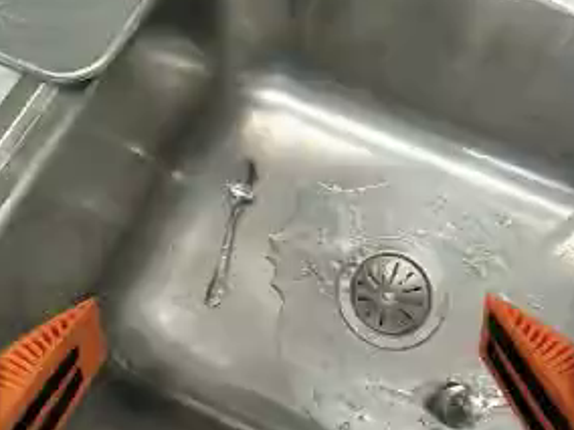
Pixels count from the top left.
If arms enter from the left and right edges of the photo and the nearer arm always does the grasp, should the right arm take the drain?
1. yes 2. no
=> 1
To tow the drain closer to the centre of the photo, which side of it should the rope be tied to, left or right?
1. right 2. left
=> 2
